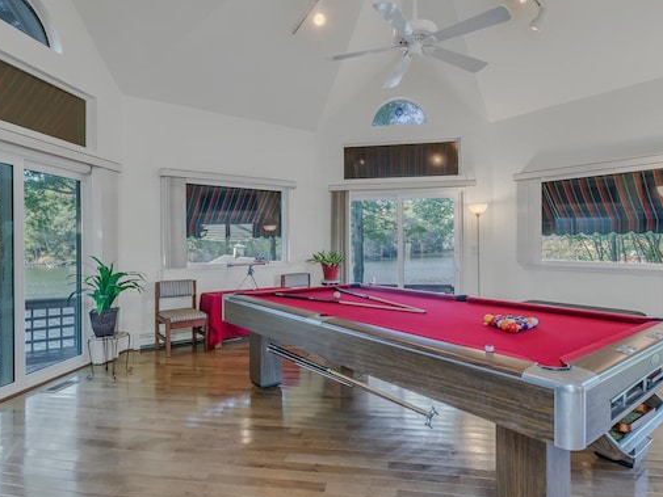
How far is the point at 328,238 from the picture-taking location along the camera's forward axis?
601 cm

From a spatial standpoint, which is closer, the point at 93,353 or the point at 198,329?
the point at 93,353

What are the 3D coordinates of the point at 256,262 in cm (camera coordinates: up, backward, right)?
(-20, -548, -105)

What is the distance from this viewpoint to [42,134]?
3.37 meters

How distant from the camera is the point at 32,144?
3206 mm

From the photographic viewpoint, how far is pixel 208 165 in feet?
16.6

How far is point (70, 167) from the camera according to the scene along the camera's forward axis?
12.5 feet

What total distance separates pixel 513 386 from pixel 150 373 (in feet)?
11.1

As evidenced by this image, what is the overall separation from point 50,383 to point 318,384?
2394mm

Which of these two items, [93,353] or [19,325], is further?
[93,353]

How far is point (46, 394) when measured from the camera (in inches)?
125

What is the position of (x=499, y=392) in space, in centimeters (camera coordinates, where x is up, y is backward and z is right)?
(-51, -141, 59)

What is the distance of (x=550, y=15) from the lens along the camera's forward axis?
416 cm

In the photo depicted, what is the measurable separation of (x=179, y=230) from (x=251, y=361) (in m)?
2.19

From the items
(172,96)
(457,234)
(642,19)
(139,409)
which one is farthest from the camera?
(457,234)

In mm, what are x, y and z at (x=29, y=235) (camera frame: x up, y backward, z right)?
(117, -3417, -2690)

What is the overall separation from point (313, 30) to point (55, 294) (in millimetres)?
3984

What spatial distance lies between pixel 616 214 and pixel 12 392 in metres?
6.22

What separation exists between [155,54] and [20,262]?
254 cm

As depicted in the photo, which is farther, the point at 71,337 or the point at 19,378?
the point at 71,337

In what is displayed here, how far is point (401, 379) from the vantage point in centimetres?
175

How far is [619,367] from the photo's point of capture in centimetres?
142

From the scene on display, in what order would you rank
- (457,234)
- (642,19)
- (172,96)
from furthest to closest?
1. (457,234)
2. (172,96)
3. (642,19)
